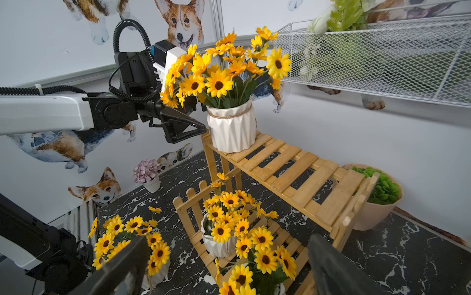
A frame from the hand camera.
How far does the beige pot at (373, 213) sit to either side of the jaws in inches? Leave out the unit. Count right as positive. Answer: 13
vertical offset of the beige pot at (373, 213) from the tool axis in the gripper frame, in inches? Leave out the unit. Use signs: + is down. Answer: 8
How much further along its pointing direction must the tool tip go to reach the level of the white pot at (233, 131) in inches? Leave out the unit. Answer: 8
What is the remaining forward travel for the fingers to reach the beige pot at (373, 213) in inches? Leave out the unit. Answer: 9
